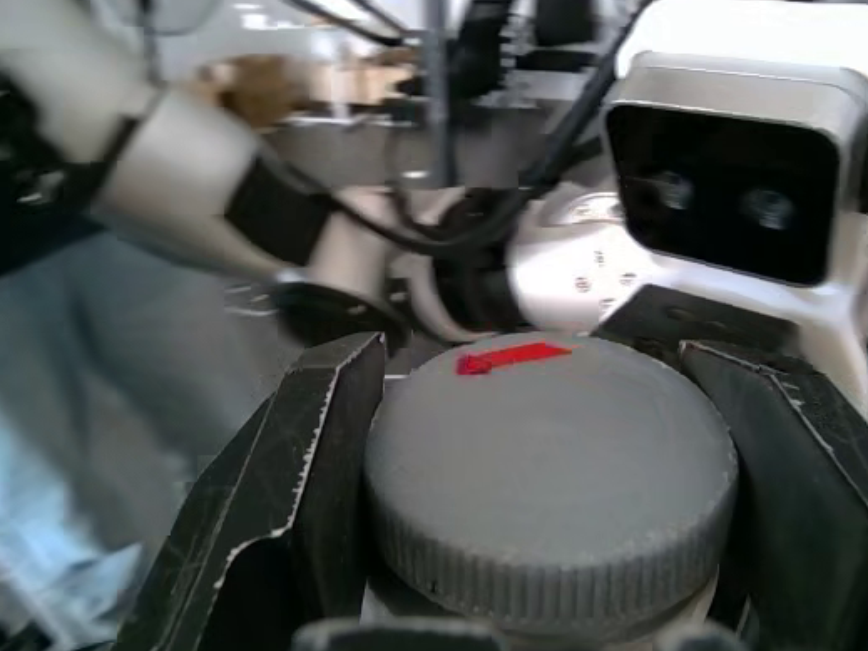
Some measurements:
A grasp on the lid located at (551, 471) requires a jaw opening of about 4.2 cm.
